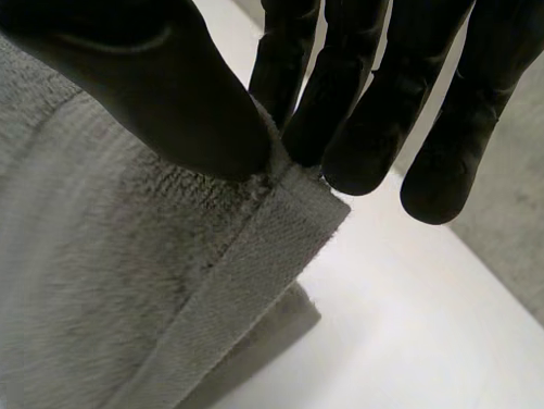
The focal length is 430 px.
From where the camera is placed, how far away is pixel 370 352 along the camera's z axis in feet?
1.28

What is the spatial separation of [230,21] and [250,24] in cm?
4.6

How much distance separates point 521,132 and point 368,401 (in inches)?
16.74

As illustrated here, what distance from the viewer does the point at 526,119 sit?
55.7 cm

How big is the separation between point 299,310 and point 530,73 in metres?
0.44

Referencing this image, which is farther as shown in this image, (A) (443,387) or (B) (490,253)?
(B) (490,253)

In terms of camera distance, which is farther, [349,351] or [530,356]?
[530,356]

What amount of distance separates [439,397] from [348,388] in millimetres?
105

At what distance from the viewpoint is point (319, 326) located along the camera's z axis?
38.3 cm

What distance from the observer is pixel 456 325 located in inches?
18.88

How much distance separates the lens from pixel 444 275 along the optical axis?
0.54 meters

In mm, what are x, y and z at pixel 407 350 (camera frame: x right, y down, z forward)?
(136, 146, 414)

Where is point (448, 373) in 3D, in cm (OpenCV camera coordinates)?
(18.1, 17.3, 41.9)

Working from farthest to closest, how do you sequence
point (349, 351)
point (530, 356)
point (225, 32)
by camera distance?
point (225, 32), point (530, 356), point (349, 351)

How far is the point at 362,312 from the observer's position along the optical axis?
42.0cm

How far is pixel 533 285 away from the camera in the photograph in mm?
588

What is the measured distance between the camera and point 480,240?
623 mm

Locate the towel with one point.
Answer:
(86, 292)
